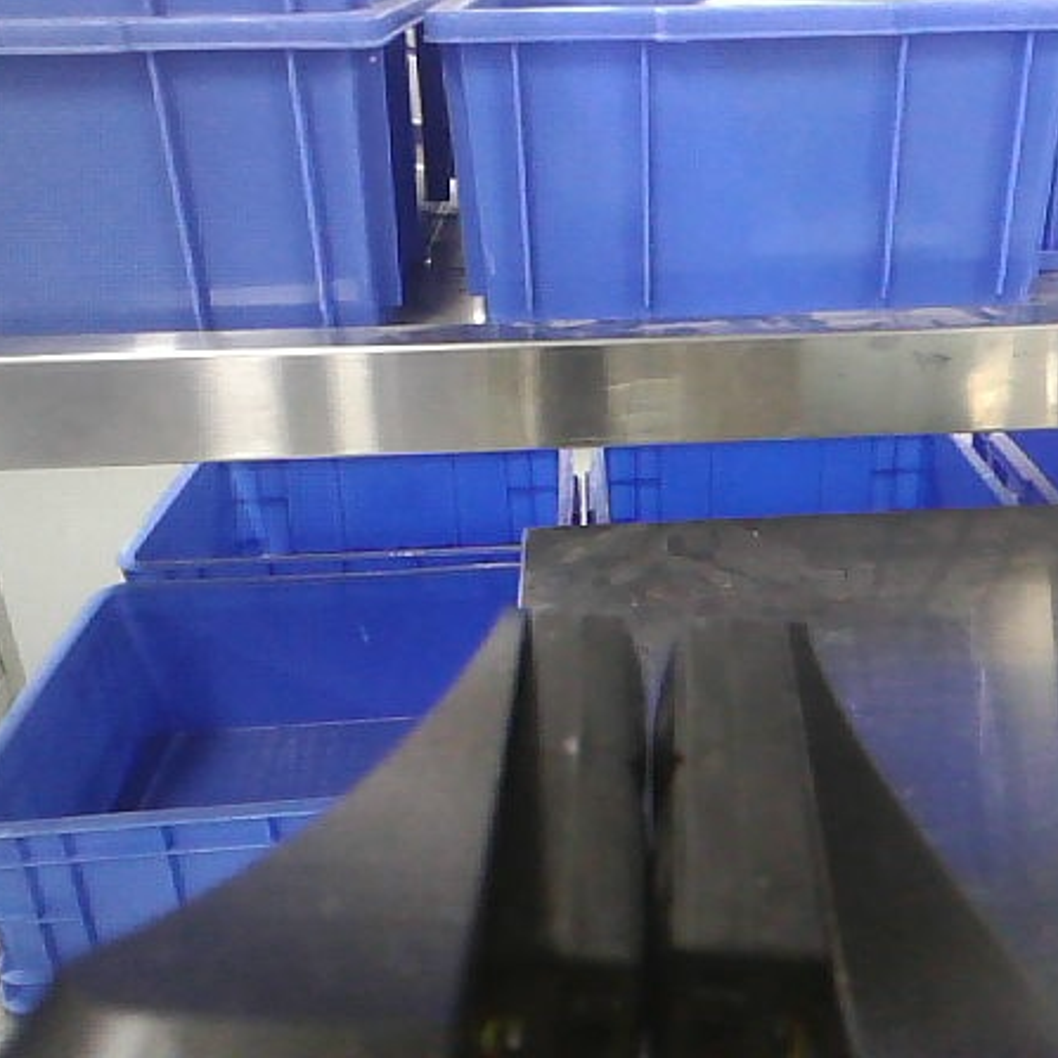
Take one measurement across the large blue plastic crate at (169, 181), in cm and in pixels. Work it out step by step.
True size ≈ 16.0 cm
Edge pixels: (165, 17), (173, 327)
Size in pixels = √((173 - 165)² + (327 - 17)²) = 310 px
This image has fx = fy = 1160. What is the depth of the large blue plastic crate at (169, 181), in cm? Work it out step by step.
Distance from the camera = focal length · true size / size in pixels = 1160 · 16.0 / 310 = 59.9 cm
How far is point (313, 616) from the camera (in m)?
1.170
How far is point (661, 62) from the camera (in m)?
0.604
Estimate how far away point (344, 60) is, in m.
0.582
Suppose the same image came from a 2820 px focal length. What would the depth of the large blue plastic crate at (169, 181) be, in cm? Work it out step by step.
Distance from the camera = focal length · true size / size in pixels = 2820 · 16.0 / 310 = 145.5 cm
